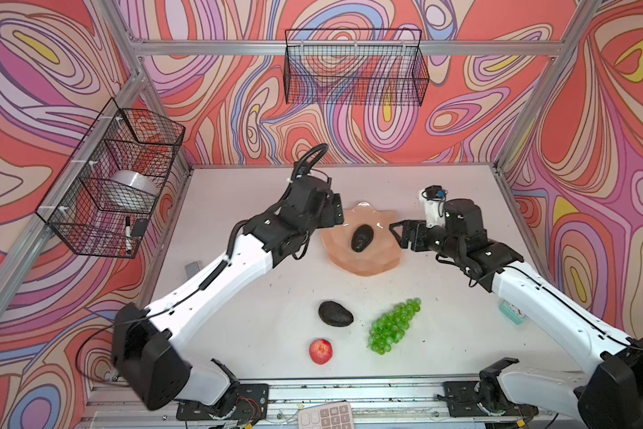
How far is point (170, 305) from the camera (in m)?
0.430
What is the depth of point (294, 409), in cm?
74.1
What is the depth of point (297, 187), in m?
0.571
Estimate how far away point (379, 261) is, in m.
0.975
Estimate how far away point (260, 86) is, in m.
1.037
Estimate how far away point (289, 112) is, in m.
1.109
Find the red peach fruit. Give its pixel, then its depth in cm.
(321, 350), 78.2 cm
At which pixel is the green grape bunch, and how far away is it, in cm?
(386, 332), 81.3 cm
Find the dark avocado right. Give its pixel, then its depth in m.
(334, 314), 0.830 m
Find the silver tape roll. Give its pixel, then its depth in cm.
(131, 178), 75.7 cm
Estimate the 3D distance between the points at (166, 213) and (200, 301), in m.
0.798
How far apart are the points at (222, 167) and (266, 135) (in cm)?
24.0
